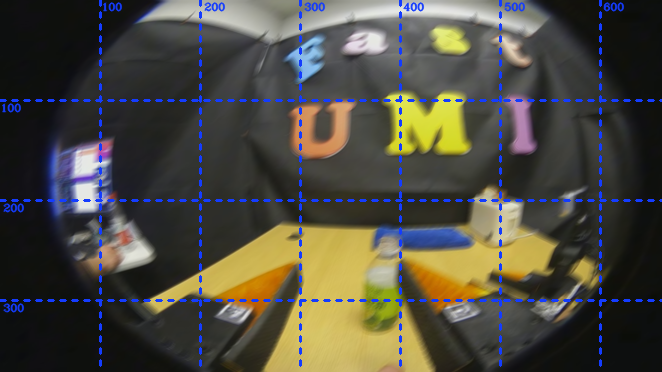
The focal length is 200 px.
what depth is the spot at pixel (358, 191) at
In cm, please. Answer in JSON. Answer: {"result_cm": 73.9}
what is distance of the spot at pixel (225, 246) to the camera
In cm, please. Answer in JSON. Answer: {"result_cm": 76.3}
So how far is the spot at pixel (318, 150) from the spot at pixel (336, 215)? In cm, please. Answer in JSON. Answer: {"result_cm": 31.1}
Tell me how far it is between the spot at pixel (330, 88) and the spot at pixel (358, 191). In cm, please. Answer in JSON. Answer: {"result_cm": 53.3}
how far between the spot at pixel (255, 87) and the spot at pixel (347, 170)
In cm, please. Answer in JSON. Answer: {"result_cm": 74.8}
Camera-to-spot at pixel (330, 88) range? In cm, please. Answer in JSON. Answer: {"result_cm": 77.4}
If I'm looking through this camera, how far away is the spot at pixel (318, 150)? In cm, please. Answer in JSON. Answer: {"result_cm": 79.5}
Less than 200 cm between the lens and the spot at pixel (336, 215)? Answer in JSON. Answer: {"result": true}
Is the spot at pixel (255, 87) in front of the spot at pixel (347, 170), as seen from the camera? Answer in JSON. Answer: {"result": false}
